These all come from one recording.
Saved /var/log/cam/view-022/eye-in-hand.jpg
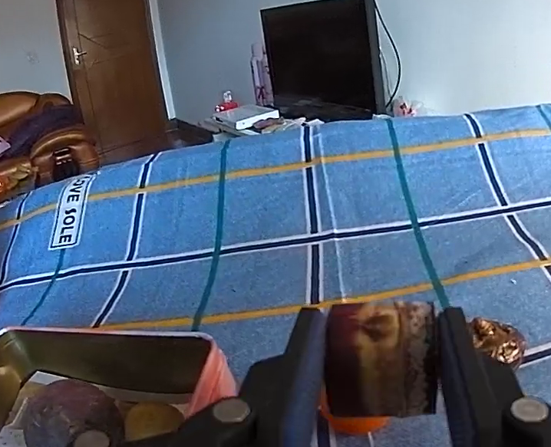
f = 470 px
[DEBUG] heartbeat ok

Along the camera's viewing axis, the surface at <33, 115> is 324 centimetres out.
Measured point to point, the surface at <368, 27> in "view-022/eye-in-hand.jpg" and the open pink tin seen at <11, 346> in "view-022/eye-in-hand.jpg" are 152 centimetres apart.
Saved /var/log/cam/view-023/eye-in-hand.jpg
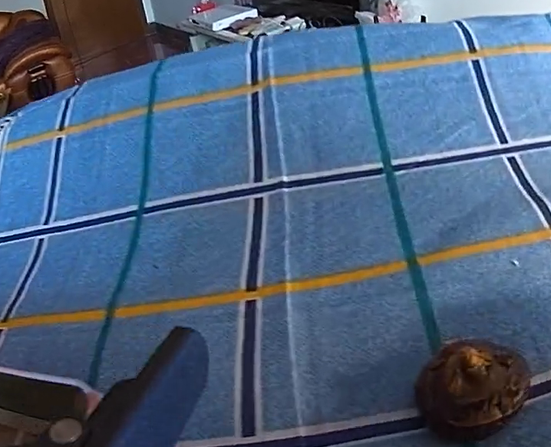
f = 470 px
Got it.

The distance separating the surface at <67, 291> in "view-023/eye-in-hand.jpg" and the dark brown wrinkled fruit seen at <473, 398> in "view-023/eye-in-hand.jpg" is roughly 22 centimetres.
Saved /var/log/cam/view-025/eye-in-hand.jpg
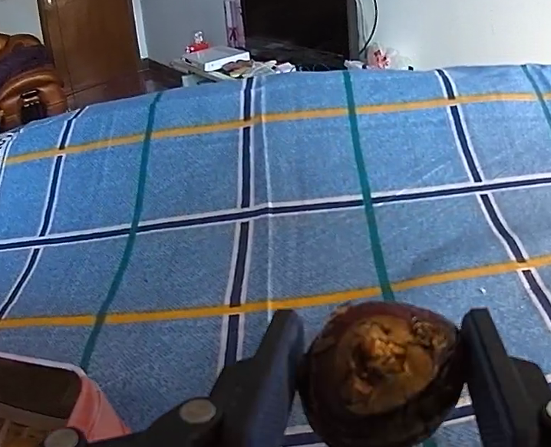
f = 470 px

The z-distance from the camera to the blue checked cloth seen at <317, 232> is 28 centimetres.
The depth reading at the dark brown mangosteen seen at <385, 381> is 9 centimetres.
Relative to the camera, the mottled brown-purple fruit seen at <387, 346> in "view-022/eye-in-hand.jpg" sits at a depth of 11 centimetres.
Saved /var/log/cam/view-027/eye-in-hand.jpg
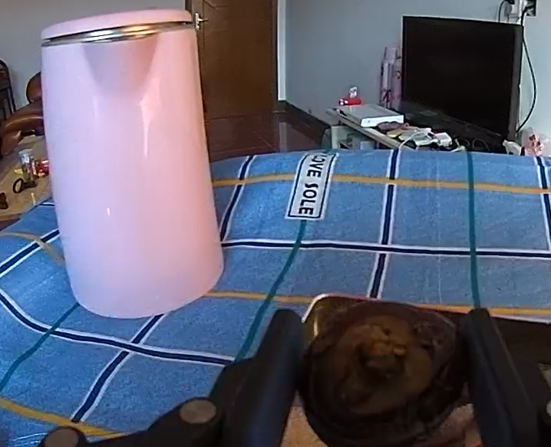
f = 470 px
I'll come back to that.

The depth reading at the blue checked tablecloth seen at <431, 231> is 41 centimetres.
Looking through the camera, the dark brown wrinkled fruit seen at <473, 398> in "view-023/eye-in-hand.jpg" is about 14 centimetres away.
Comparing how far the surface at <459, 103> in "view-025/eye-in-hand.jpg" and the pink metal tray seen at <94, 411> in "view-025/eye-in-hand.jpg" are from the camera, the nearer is the pink metal tray seen at <94, 411> in "view-025/eye-in-hand.jpg".
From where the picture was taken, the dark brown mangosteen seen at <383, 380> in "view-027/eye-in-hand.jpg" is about 10 centimetres away.
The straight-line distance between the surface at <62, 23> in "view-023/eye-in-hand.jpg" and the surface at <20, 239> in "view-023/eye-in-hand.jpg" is 416 centimetres.
